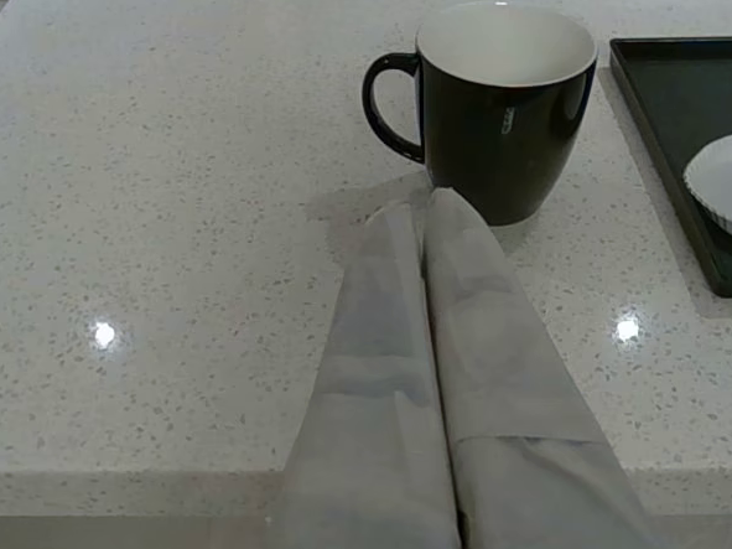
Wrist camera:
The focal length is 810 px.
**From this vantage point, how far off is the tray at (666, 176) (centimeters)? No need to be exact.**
48 cm.

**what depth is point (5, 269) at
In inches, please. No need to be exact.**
17 in.

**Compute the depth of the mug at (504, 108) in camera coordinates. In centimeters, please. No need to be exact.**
39 cm.

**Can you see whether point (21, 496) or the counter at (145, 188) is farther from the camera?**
The counter at (145, 188).

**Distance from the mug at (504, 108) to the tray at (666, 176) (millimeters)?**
145 mm.

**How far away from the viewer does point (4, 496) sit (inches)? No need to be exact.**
14 in.

